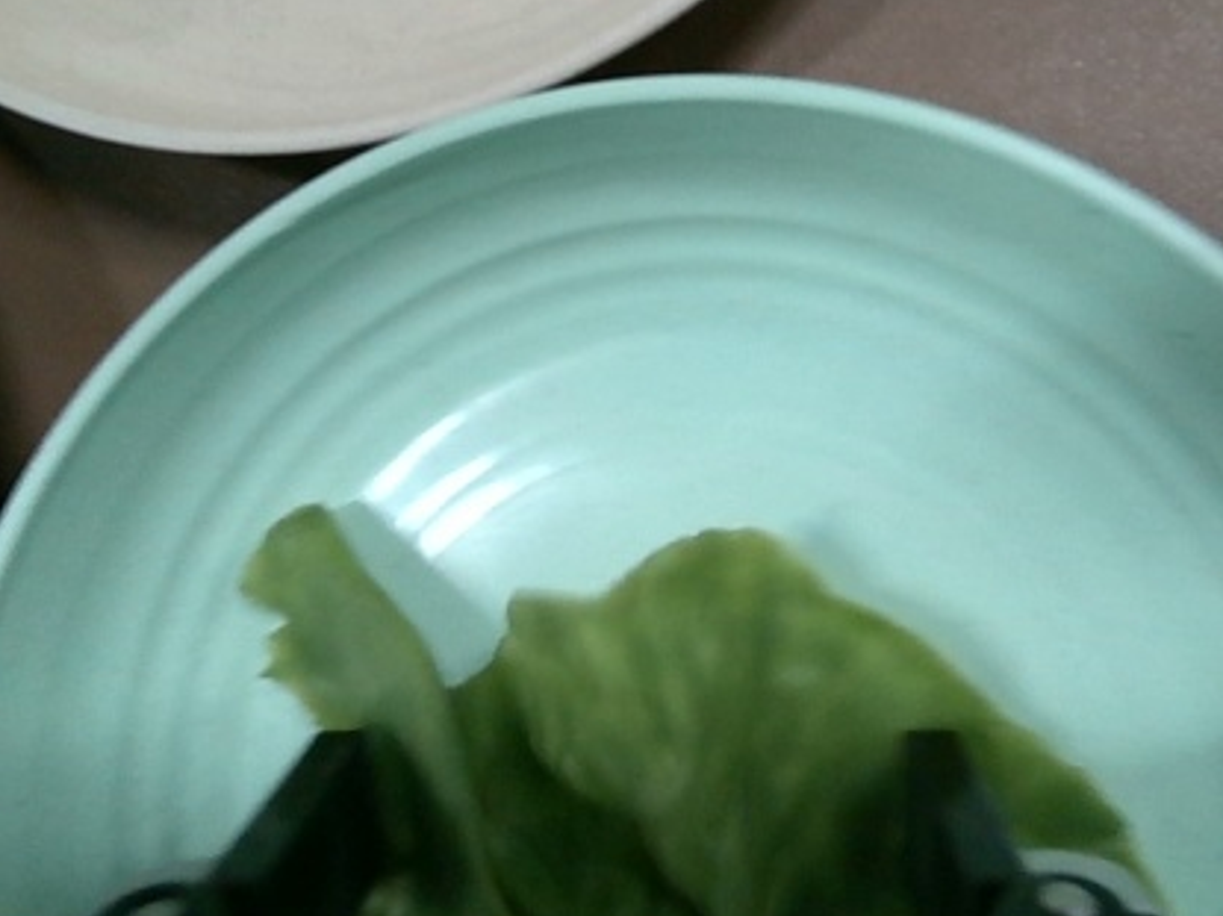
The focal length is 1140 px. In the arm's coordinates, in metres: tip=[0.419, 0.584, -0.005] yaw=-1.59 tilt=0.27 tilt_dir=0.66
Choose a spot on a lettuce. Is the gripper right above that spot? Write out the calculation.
Lettuce: pixel (708, 726)
Where the gripper would land: (636, 761)
Offset right in the image ≈ 0.014 m
Offset up in the image ≈ 0.010 m
Image right, in the arm's axes = (cos(yaw), sin(yaw)) = (cos(-1.59), sin(-1.59)) = (-0.019, -1.000)
Image up, in the arm's axes = (-sin(yaw), cos(yaw)) = (1.000, -0.019)
Move = offset right * image right + offset up * image up = 0.014 * (-0.019, -1.000) + 0.010 * (1.000, -0.019) = (0.010, -0.014) m
Goal = tip + move = (0.419, 0.584) + (0.010, -0.014) = (0.429, 0.570) m
Distance to move = sqrt(0.010^2 + (-0.014)^2) = 0.017 m
Lined up (within 0.02 m)? 0.017 < 0.02, so yes
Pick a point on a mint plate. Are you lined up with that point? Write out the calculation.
Mint plate: pixel (941, 310)
Where the gripper would land: (636, 761)
Offset right in the image ≈ 0.045 m
Offset up in the image ≈ 0.062 m
Image right, in the arm's axes = (cos(yaw), sin(yaw)) = (cos(-1.59), sin(-1.59)) = (-0.019, -1.000)
Image up, in the arm's axes = (-sin(yaw), cos(yaw)) = (1.000, -0.019)
Move = offset right * image right + offset up * image up = 0.045 * (-0.019, -1.000) + 0.062 * (1.000, -0.019) = (0.061, -0.046) m
Goal = tip + move = (0.419, 0.584) + (0.061, -0.046) = (0.480, 0.538) m
Distance to move = sqrt(0.061^2 + (-0.046)^2) = 0.076 m
Lined up (within 0.02 m)? 0.076 >= 0.02, so no
